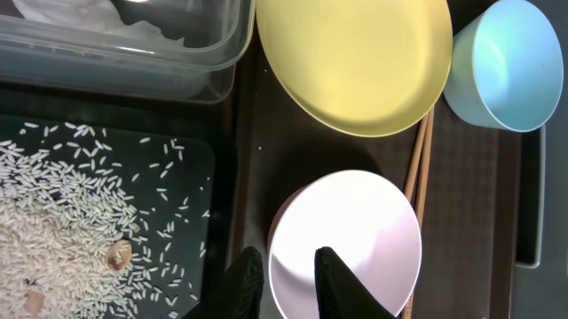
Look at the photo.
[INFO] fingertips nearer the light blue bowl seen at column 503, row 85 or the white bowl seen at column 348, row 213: The white bowl
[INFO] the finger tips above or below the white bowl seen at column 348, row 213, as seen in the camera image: Below
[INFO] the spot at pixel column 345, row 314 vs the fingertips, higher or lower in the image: Lower
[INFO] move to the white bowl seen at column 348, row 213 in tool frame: 0.052 m to the right, 0.073 m down and 0.125 m forward
